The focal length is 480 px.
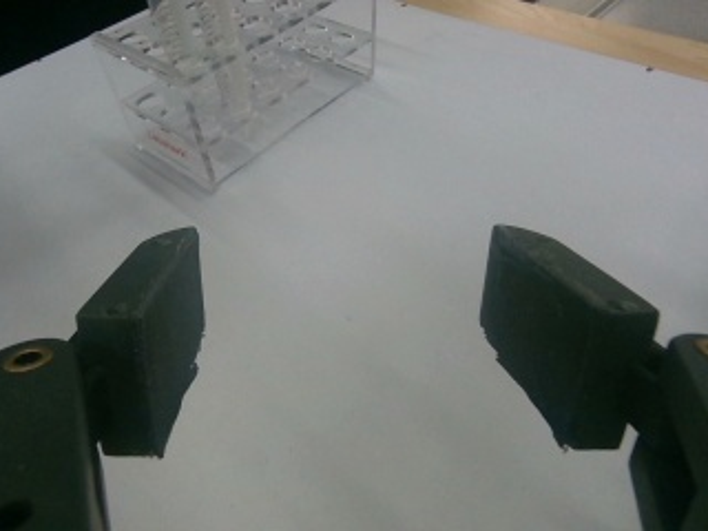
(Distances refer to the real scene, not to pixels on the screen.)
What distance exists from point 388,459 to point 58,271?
7.43 inches

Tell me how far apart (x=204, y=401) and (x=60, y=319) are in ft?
0.289

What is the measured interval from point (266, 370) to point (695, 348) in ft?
0.521

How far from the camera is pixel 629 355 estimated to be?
0.251ft

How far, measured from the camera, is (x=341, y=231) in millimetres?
253

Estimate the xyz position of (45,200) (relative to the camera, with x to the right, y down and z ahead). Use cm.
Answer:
(-18.5, -3.9, 27.1)

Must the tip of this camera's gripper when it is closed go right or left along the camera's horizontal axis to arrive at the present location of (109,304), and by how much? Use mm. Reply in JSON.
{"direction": "left", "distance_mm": 35}

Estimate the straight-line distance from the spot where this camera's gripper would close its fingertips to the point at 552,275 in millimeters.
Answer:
45

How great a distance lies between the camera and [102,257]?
242 mm

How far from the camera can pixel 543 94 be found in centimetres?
32.9

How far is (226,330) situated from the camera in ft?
0.704

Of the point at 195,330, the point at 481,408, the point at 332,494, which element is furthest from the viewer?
the point at 481,408

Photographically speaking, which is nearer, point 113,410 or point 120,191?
point 113,410

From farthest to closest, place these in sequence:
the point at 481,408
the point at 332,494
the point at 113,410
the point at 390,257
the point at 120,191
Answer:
the point at 120,191
the point at 390,257
the point at 481,408
the point at 332,494
the point at 113,410

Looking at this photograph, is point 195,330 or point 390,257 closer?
point 195,330

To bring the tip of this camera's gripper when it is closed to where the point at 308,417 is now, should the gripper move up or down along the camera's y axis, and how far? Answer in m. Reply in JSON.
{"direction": "down", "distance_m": 0.053}

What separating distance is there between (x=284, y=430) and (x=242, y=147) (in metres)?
0.167

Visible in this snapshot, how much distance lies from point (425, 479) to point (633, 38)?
0.405 metres

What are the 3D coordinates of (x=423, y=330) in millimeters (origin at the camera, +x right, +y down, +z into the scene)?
(30, 29, 215)

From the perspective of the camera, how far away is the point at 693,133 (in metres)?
0.297

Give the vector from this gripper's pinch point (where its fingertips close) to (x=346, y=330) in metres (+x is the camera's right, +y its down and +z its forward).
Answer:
(-0.002, 0.023, 0.102)

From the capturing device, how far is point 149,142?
0.942ft

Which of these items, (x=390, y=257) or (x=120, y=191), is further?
(x=120, y=191)

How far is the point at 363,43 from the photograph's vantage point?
321 mm

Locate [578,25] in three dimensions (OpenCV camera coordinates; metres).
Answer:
(0.191, -0.206, 0.430)

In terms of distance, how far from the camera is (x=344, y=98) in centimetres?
33.2

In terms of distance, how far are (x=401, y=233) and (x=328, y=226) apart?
0.125ft
